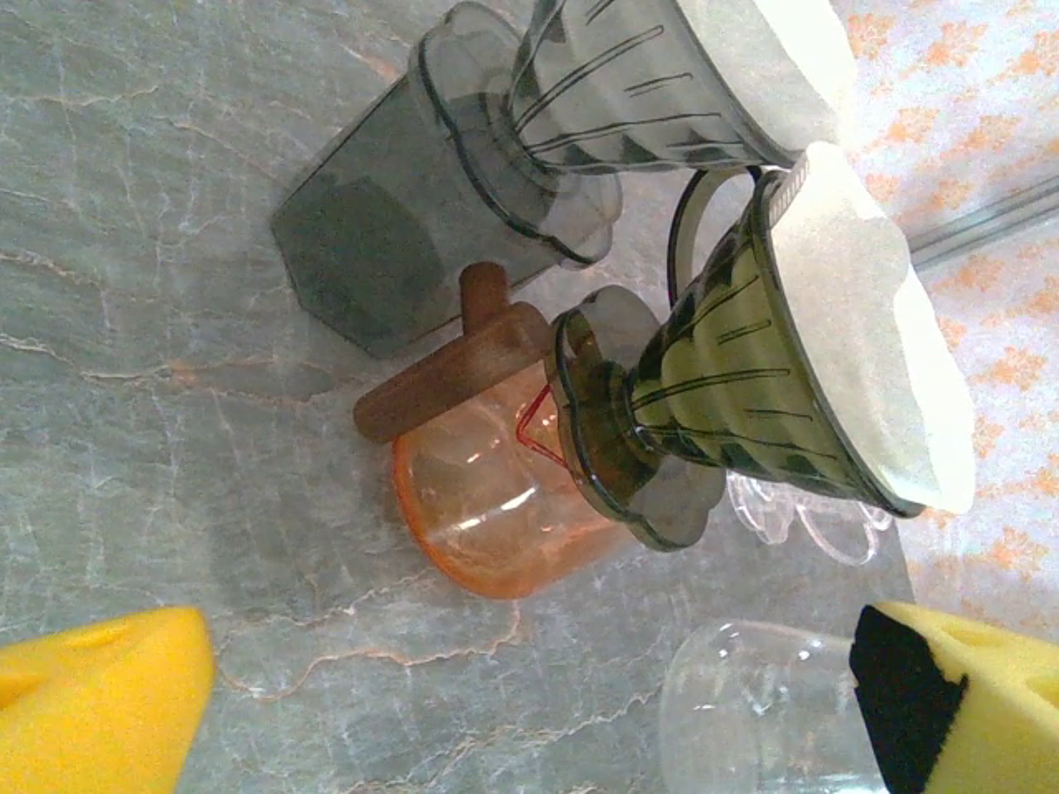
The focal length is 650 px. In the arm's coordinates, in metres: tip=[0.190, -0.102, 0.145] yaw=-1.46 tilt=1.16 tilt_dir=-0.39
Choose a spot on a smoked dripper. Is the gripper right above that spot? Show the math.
Smoked dripper: pixel (712, 397)
Spot straight below the gripper: (166, 686)
Error right in the image ≈ 0.080 m
Error up in the image ≈ 0.072 m
Image right, in the arm's axes = (cos(yaw), sin(yaw)) = (cos(-1.46), sin(-1.46)) = (0.111, -0.994)
Image up, in the arm's axes = (-sin(yaw), cos(yaw)) = (0.994, 0.111)
Move = error right × image right + error up × image up = 0.080 × (0.111, -0.994) + 0.072 × (0.994, 0.111) = (0.080, -0.072) m
Target = tip + move = (0.190, -0.102) + (0.080, -0.072) = (0.270, -0.174) m
Distance to move = √(0.080² + (-0.072)²) = 0.108 m
Lined up (within 0.02 m)? 0.108 ≥ 0.02, so no
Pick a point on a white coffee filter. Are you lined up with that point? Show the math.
White coffee filter: pixel (861, 331)
Spot straight below the gripper: (166, 686)
Error right in the image ≈ 0.071 m
Error up in the image ≈ 0.070 m
Image right, in the arm's axes = (cos(yaw), sin(yaw)) = (cos(-1.46), sin(-1.46)) = (0.111, -0.994)
Image up, in the arm's axes = (-sin(yaw), cos(yaw)) = (0.994, 0.111)
Move = error right × image right + error up × image up = 0.071 × (0.111, -0.994) + 0.070 × (0.994, 0.111) = (0.077, -0.063) m
Target = tip + move = (0.190, -0.102) + (0.077, -0.063) = (0.267, -0.165) m
Distance to move = √(0.077² + (-0.063)²) = 0.099 m
Lined up (within 0.02 m)? 0.099 ≥ 0.02, so no
